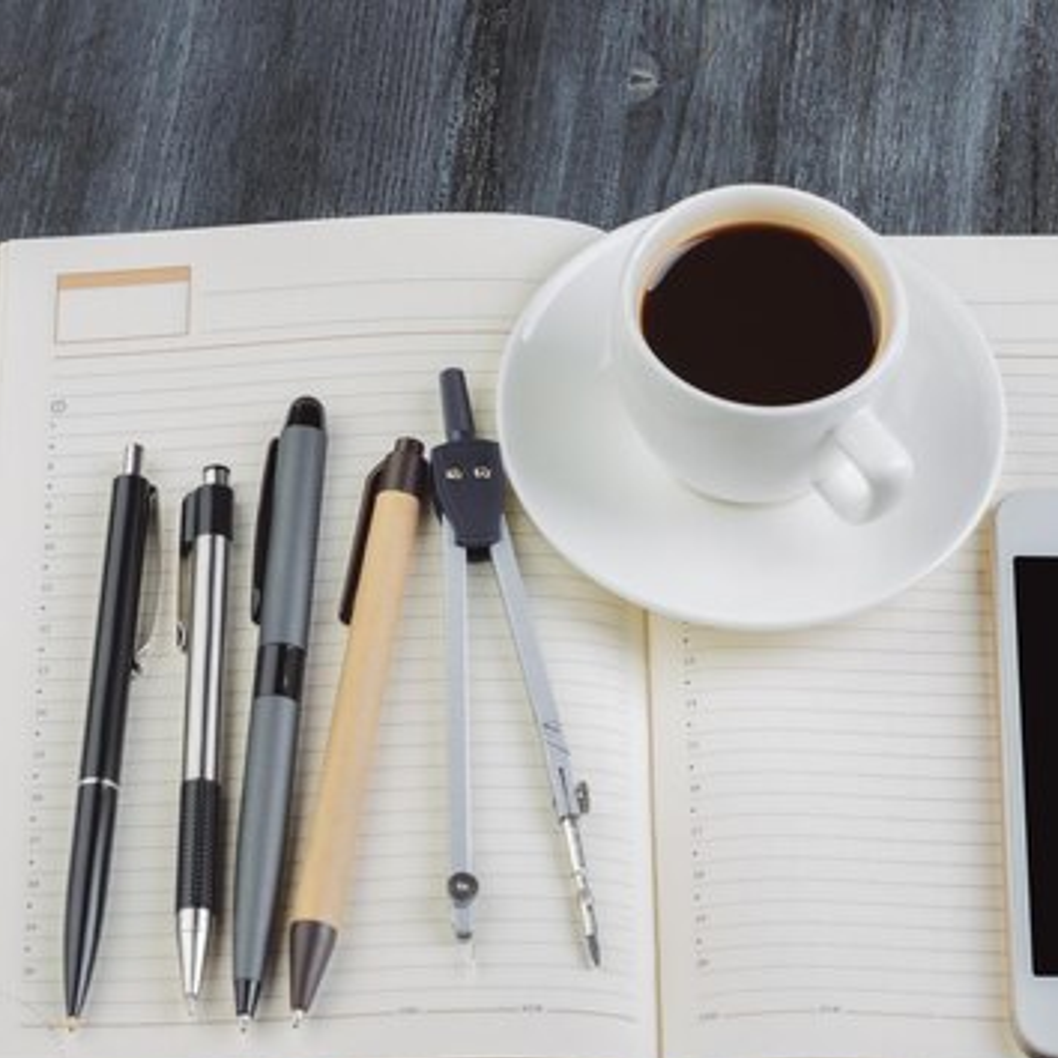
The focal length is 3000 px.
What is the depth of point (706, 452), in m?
0.60
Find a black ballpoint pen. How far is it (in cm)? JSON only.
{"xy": [276, 685], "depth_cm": 61.7}
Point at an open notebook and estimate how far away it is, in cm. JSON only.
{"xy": [673, 730], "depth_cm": 62.4}
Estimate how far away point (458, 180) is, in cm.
67.7
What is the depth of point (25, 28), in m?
0.68
